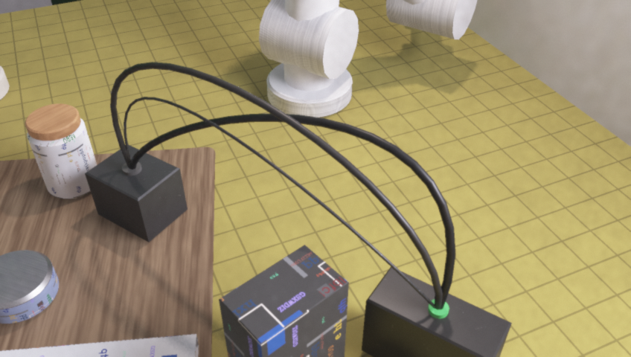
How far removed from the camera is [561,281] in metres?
0.715

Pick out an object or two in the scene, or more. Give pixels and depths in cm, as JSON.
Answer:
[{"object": "jar", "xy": [61, 149], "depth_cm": 76.1}]

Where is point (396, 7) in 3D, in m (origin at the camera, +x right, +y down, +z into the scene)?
(0.131, -0.277, 0.976)

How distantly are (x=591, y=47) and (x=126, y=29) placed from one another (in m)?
0.853

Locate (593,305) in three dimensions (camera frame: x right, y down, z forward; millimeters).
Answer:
(318, 145, 689)

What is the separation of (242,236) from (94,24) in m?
0.686

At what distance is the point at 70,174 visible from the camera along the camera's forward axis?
78.8 centimetres

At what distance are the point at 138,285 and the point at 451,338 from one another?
36.9cm

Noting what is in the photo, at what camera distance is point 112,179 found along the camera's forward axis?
73.6 cm

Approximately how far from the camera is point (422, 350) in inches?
22.76

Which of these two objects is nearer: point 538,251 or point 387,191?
point 538,251

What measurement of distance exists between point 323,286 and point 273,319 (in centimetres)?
5.3

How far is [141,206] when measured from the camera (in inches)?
28.31

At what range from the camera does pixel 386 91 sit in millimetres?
1030

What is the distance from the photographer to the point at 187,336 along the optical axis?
2.069 feet

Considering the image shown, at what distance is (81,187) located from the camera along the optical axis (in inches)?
31.83

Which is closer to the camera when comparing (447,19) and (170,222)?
(170,222)
